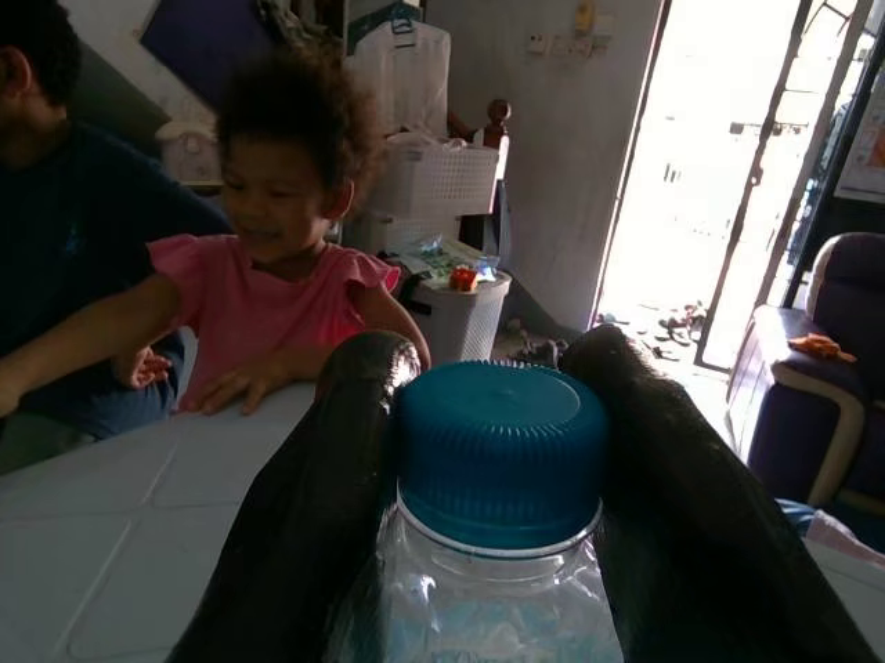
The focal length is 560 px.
> How wide is the blue cap at 505,441, so I know how far to open the claw? No need to be exact. Write numbers in words.
twenty-five millimetres
> The bottle at 457,567 — depth? No need to be exact. Write numbers in words.
seventy-four millimetres
> How far off is the blue cap at 505,441 from whoever took this picture? No need to be exact. Write numbers in words.
sixty-five millimetres
